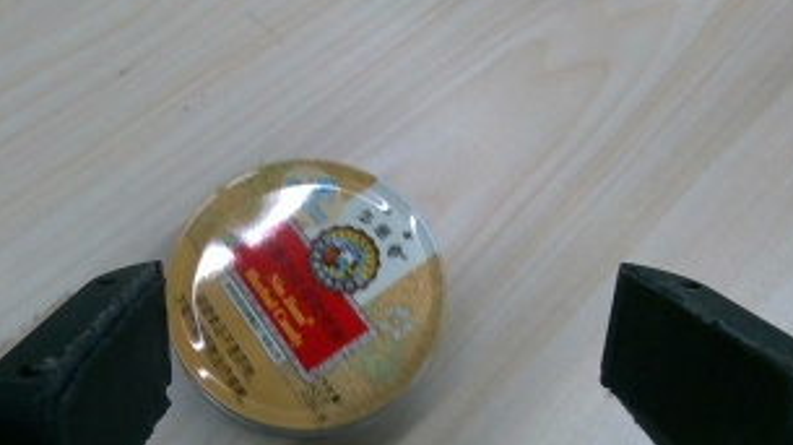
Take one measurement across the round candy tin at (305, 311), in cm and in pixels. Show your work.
Real size ≈ 6.8 cm
Endpoints: (305, 162), (305, 433)
Apparent size = 433 − 162 = 271 px
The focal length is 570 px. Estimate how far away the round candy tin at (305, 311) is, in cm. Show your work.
Distance = focal length × real size ÷ apparent size = 570 × 6.8 ÷ 271 = 14.3 cm
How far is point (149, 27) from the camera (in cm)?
19.5
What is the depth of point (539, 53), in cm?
19.6
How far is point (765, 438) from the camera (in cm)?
6.6
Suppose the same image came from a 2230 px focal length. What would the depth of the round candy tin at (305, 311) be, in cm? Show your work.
Distance = focal length × real size ÷ apparent size = 2230 × 6.8 ÷ 271 = 56.0 cm
